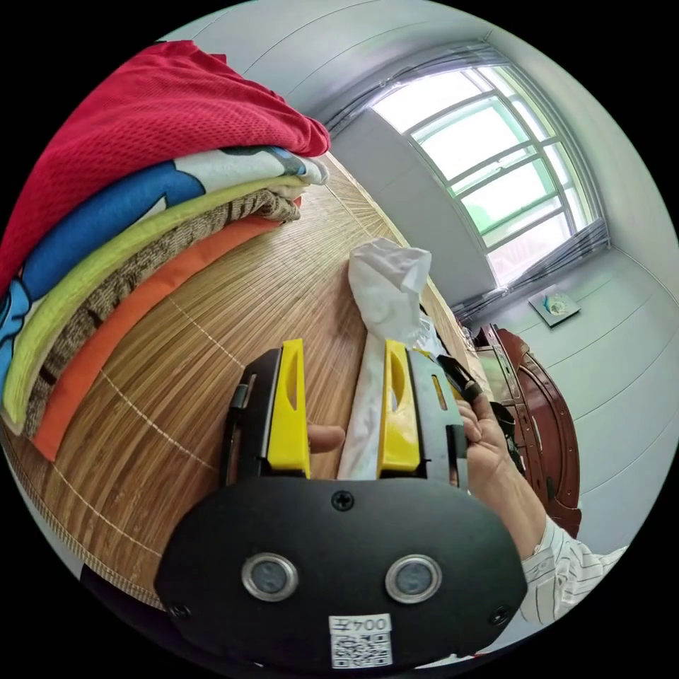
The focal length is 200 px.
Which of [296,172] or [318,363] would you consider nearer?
[296,172]

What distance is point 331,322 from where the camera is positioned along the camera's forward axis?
0.29 m

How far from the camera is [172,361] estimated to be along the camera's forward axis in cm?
11.8

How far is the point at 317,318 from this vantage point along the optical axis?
270mm

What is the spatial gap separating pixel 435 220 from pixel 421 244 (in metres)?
0.36

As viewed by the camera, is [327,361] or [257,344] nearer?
[257,344]

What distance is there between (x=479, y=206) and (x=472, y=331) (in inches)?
66.58

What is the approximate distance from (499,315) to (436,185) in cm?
194.8

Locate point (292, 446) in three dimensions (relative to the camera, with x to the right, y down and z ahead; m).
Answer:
(-0.018, 0.037, 0.066)

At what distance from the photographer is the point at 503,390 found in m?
1.46

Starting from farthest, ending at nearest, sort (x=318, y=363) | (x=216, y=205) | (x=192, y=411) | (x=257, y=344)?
(x=318, y=363) > (x=257, y=344) > (x=192, y=411) > (x=216, y=205)

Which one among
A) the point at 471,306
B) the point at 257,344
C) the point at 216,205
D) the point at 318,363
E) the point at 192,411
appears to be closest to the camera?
the point at 216,205

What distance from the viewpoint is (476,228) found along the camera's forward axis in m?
1.90

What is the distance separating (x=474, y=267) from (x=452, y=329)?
1.54m

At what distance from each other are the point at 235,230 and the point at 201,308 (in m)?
0.10

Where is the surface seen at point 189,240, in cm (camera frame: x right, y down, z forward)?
(-10.9, -7.5, 10.7)

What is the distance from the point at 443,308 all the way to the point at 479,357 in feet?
2.97

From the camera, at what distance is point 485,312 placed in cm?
246.4

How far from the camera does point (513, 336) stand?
75.16 inches

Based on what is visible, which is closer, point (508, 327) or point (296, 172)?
point (296, 172)

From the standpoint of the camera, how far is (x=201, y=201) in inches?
2.97

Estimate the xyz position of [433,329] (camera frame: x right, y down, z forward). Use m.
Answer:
(0.361, -0.064, 0.727)

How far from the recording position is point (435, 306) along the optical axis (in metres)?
1.13
